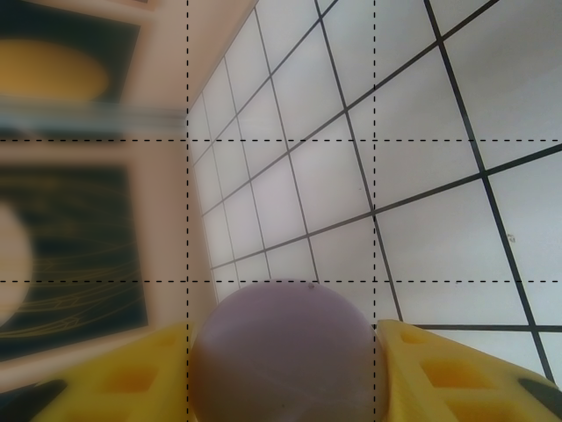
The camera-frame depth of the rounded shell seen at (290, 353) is 8 centimetres.
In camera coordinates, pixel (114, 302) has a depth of 61 centimetres.
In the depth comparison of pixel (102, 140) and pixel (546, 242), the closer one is pixel (546, 242).
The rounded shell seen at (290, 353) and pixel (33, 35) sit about 57 centimetres from each other.
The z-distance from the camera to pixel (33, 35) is 46 centimetres.
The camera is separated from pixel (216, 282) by 63 centimetres.
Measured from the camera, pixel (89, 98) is 62 centimetres away.
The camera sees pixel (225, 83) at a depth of 53 centimetres.
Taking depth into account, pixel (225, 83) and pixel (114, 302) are 42 centimetres apart.
